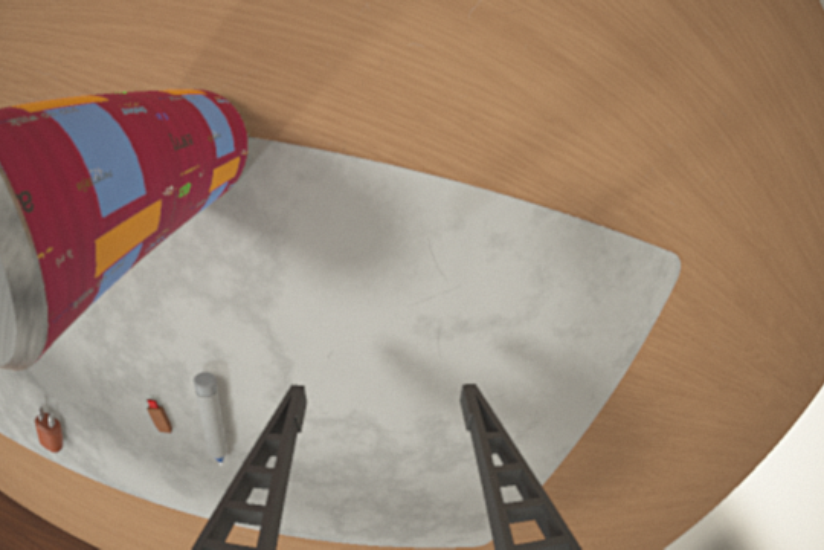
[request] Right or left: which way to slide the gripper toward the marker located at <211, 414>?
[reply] left
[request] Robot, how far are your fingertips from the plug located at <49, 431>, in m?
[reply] 0.321
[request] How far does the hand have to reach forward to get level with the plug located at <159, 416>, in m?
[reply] 0.054
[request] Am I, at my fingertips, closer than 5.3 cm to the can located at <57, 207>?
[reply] No.
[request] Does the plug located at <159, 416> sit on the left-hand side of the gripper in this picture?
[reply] Yes.
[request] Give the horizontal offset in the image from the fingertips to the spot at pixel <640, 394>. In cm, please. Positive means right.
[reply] 20.3
